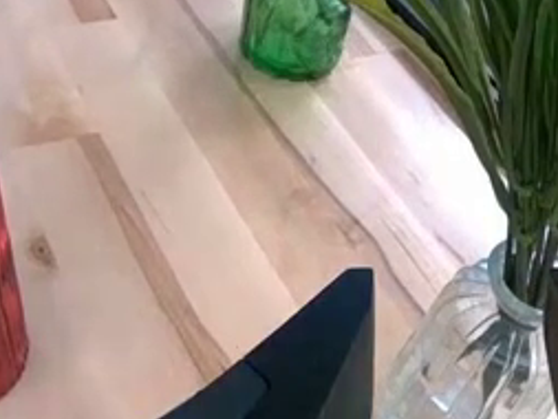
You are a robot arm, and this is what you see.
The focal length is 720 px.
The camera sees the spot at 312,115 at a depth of 43.8 cm.
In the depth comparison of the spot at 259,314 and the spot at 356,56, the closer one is the spot at 259,314.
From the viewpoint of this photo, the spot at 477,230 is 39.2 cm away.
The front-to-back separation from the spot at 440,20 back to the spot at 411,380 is 12.8 cm.
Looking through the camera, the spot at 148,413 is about 30.1 cm away.
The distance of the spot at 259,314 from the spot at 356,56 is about 22.2 cm.
